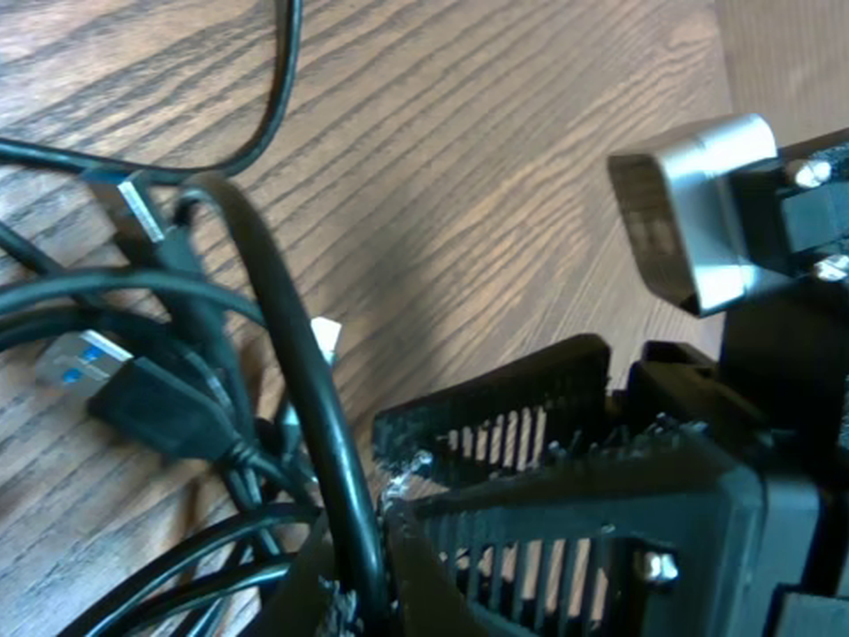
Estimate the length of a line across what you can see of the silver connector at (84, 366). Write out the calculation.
Actual size ≈ 1.3 cm
Endpoints: (56, 340), (104, 385)
Apparent size = √((104 − 56)² + (385 − 340)²) = 66 px
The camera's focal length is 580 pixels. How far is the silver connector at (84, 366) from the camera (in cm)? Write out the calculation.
Distance from the camera = focal length × actual size / apparent size = 580 × 1.3 / 66 = 11.4 cm
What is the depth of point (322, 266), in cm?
18.8
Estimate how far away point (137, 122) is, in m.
0.143
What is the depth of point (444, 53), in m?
0.247
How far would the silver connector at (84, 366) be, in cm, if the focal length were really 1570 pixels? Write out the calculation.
Distance from the camera = focal length × actual size / apparent size = 1570 × 1.3 / 66 = 30.9 cm
